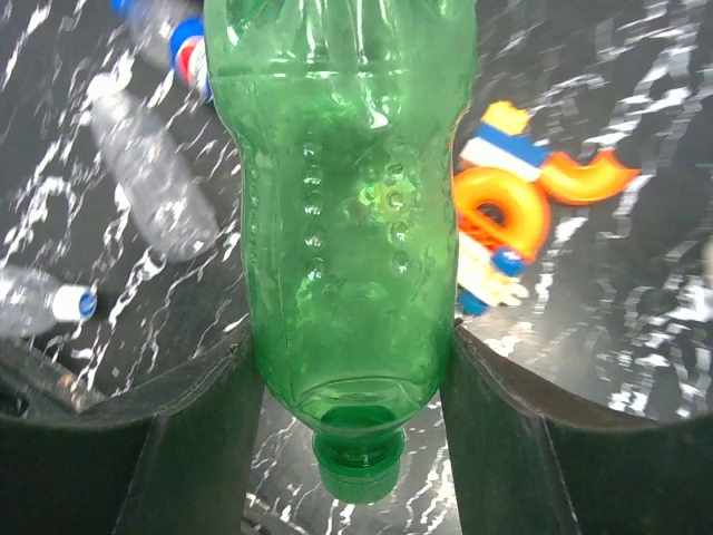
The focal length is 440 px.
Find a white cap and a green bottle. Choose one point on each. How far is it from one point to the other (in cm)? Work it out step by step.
White cap: at (75, 301), depth ≈ 39.4 cm
Green bottle: at (340, 95), depth ≈ 8.8 cm
Gap in the image plane ≈ 26.1 cm
Depth gap = 39.4 - 8.8 = 30.6 cm
Total distance = √(gap in the image plane² + depth gap²) = √(26.1² + 30.6²) = 40.2 cm
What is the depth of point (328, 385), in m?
0.113
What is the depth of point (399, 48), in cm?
8.8
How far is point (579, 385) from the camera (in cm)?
38.0
